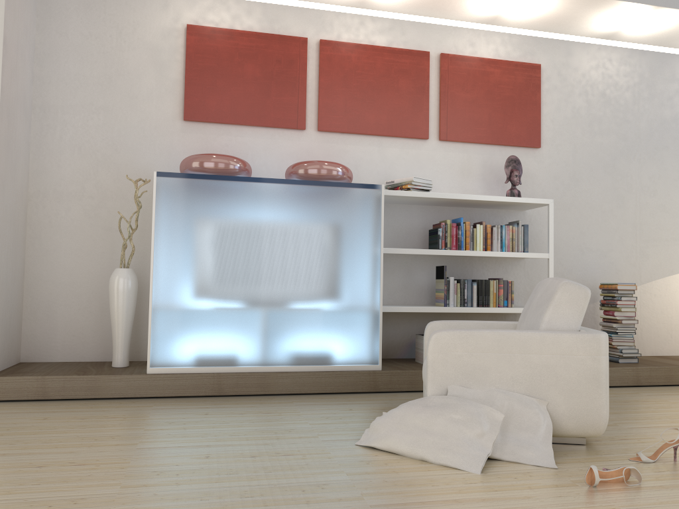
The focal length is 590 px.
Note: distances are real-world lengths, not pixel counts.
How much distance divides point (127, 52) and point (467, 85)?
9.64 ft

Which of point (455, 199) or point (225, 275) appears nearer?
point (225, 275)

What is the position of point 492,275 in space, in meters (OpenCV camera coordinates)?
(1.39, 0.19, 5.36)

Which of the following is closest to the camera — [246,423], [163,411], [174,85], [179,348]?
[246,423]

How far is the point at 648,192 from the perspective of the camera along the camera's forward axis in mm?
5773

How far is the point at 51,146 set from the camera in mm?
4571

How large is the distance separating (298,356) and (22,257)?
221 cm

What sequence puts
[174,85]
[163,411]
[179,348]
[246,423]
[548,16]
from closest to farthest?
1. [246,423]
2. [163,411]
3. [179,348]
4. [174,85]
5. [548,16]

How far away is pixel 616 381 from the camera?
4.79 meters

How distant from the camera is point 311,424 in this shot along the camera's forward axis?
334 cm

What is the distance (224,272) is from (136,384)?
952 mm

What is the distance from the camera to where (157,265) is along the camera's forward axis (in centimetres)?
406

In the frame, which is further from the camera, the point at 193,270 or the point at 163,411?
the point at 193,270

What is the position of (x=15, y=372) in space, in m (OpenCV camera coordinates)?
(-2.18, 0.80, 3.95)

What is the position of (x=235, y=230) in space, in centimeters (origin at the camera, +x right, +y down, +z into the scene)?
(-74, -17, 419)

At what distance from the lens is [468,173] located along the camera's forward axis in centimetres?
535

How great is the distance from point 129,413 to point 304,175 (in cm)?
206

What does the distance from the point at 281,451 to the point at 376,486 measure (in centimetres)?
63

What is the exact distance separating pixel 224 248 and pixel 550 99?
3.46m

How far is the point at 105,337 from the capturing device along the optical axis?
181 inches

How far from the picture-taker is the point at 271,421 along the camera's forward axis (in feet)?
11.1

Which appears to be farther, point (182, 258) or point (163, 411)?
point (182, 258)

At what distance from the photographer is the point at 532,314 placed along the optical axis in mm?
3312
